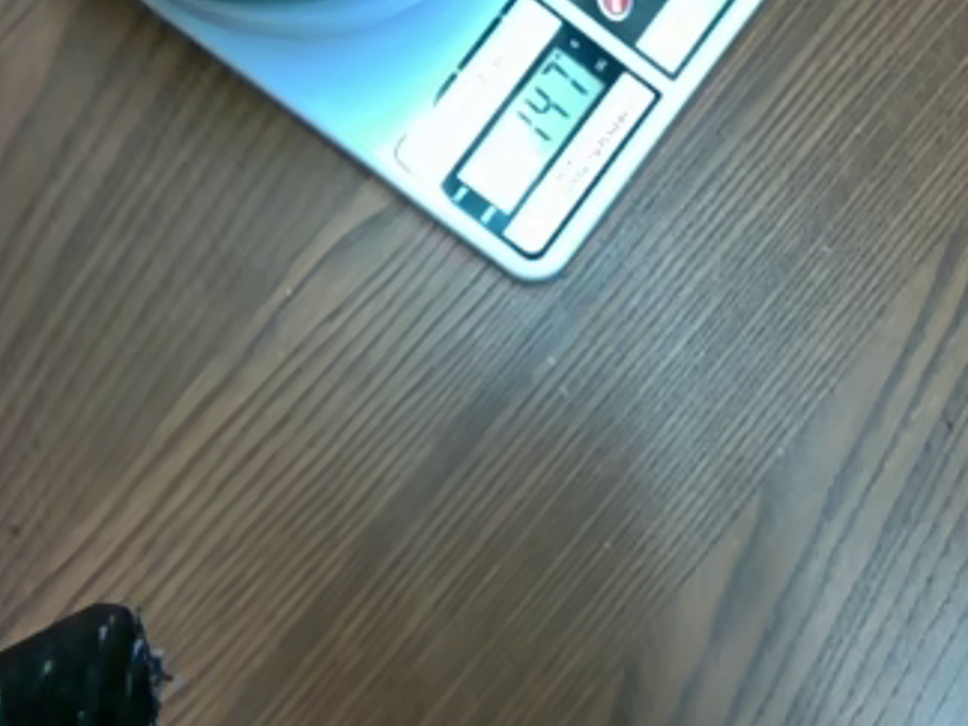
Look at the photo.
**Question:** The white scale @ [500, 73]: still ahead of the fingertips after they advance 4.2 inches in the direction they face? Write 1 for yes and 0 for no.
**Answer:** 1

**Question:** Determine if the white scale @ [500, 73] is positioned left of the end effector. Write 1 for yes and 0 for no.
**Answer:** 1

